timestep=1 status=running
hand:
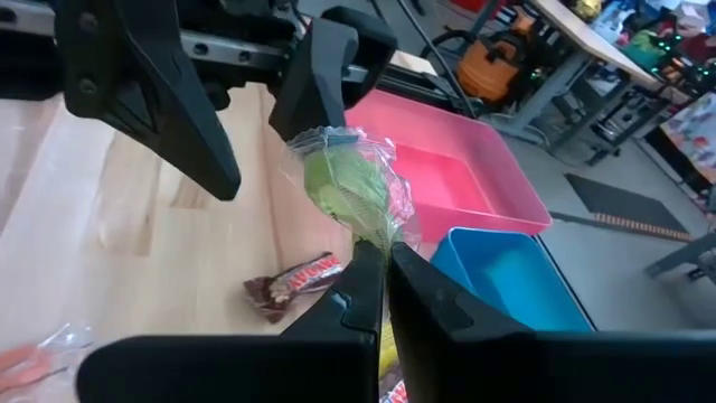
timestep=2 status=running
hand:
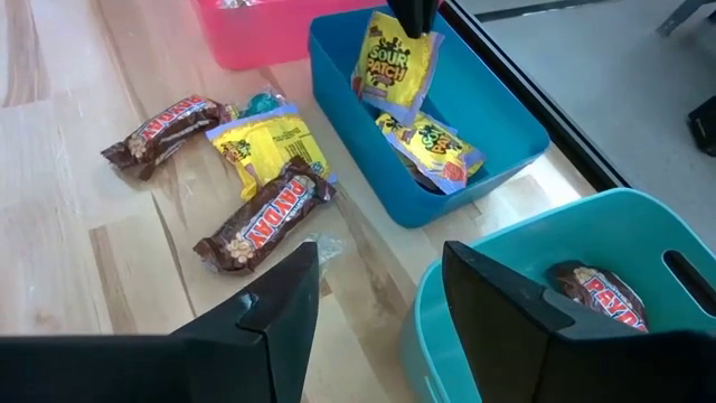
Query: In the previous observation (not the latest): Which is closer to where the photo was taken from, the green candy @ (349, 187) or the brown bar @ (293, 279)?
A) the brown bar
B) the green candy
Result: B) the green candy
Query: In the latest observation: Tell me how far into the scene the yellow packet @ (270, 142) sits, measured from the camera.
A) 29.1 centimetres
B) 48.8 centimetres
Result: A) 29.1 centimetres
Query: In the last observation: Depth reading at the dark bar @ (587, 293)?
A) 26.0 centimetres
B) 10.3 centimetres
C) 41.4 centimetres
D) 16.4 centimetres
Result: A) 26.0 centimetres
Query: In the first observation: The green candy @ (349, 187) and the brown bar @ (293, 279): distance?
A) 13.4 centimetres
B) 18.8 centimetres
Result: B) 18.8 centimetres
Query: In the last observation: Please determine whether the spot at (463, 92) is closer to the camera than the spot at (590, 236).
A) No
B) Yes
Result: A) No
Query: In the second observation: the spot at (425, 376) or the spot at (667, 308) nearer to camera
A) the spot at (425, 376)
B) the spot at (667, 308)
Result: A) the spot at (425, 376)
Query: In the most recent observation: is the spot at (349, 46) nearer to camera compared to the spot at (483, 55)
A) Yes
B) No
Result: A) Yes
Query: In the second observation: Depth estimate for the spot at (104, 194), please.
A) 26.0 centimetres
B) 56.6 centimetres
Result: A) 26.0 centimetres
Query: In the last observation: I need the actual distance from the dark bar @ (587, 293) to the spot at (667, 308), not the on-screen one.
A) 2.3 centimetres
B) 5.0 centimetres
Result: B) 5.0 centimetres
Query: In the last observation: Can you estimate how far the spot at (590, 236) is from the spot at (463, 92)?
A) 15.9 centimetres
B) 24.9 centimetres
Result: A) 15.9 centimetres
